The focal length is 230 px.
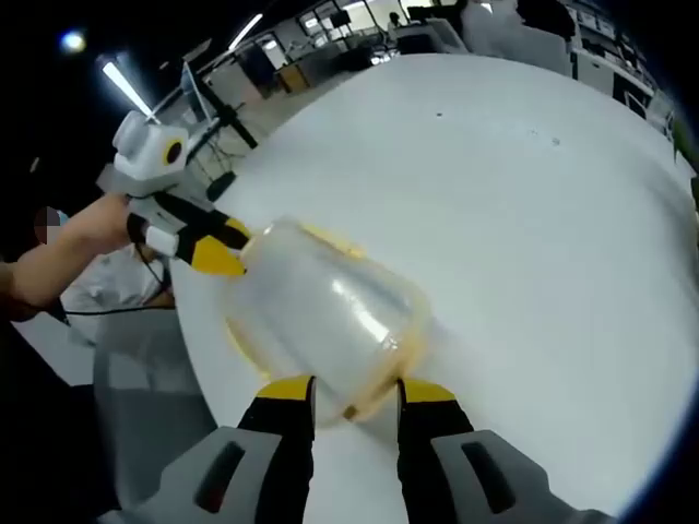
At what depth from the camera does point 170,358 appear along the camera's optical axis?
294mm

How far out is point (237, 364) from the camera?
0.816 ft

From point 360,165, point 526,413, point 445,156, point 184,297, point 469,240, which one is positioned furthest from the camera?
point 184,297

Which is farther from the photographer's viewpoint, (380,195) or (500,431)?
(380,195)

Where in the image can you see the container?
[328,306]

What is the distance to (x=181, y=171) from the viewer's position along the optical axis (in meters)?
0.181

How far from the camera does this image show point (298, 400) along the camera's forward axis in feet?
0.267

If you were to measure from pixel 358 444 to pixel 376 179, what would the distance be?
0.312 meters

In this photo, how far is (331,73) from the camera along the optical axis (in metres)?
3.553

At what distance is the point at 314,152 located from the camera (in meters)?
0.411

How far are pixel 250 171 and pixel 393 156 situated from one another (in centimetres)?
37.3

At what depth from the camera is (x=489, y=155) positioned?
24.6 centimetres

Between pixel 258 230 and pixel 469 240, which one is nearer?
pixel 469 240

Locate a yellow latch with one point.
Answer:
(377,393)

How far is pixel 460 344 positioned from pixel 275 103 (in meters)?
5.434

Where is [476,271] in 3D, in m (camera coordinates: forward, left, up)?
(0.193, -0.115, -0.002)

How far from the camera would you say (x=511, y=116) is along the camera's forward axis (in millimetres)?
267

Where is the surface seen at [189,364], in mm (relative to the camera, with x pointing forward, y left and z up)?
(310, 289, -169)

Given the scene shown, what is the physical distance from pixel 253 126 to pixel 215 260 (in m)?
4.244
